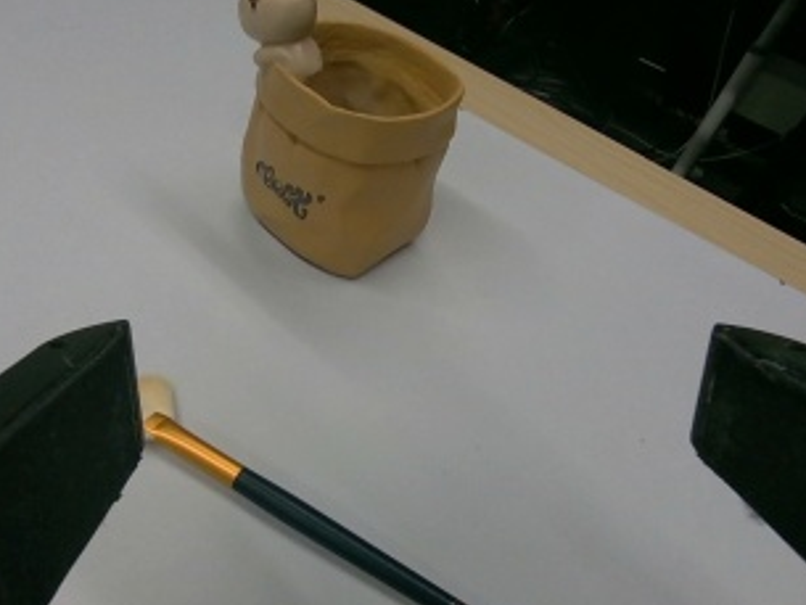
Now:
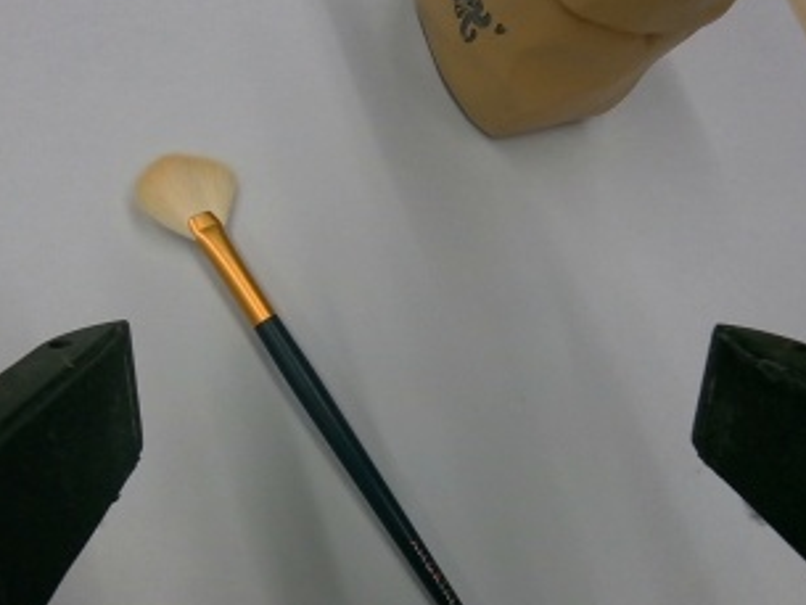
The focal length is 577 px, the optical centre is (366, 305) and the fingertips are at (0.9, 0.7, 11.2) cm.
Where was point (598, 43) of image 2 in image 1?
[387, 178]
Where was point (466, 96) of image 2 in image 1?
[320, 256]
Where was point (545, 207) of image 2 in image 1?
[417, 309]
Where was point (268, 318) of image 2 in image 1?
[239, 472]
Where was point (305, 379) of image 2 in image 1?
[291, 506]
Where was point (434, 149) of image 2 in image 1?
[313, 302]
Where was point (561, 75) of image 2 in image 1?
[376, 210]
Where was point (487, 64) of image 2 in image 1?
[324, 227]
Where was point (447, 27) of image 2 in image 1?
[285, 216]
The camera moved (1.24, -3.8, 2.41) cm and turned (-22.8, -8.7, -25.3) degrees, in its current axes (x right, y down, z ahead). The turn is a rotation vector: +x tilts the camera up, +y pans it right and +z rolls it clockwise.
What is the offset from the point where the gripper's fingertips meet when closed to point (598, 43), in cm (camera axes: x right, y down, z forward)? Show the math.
Same point in image 1: (387, 178)
Lens distortion: small
Corrected for the turn = (387, 178) rotated by (22.8, 8.7, 25.3) degrees = (609, -52)
Shift in y = -52 - 43 = -95 px
Pixels from centre = -52 - 305 = -357 px
Depth = (focal length * move down - pixels from centre * move ahead) / shift = (577 * (-3.8) - (-357) * 2.41) / (-95) = (-2192.6 - (-860.37)) / (-95) = -1332.23 / (-95) = 14.0 cm
Right of the camera = (x - centre x) * depth / focal length = (598 - 366) * 14.0 / 577 = 5.6 cm
Down from the camera = (y - centre y) * depth / focal length = (43 - 305) * 14.0 / 577 = -6.4 cm
From the fingertips = (right, down, depth) - fingertips = (5.6, -6.4, 14.0) - (0.9, 0.7, 11.2) = (4.7, -7.1, 2.8) cm
Between the fingers? no
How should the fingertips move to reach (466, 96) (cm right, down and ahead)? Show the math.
Same point in image 1: (320, 256)
Lens distortion: small
Corrected for the turn = (320, 256) rotated by (22.8, 8.7, 25.3) degrees = (490, 13)
Shift in y = 13 - 96 = -83 px
Pixels from centre = 13 - 305 = -292 px
Depth = (focal length * move down - pixels from centre * move ahead) / shift = (577 * (-3.8) - (-292) * 2.41) / (-83) = (-2192.6 - (-703.72)) / (-83) = -1488.88 / (-83) = 17.9 cm
Right of the camera = (x - centre x) * depth / focal length = (466 - 366) * 17.9 / 577 = 3.1 cm
Down from the camera = (y - centre y) * depth / focal length = (96 - 305) * 17.9 / 577 = -6.5 cm
From the fingertips = (right, down, depth) - fingertips = (3.1, -6.5, 17.9) - (0.9, 0.7, 11.2) = (2.2, -7.2, 6.7) cm
Between the fingers? no
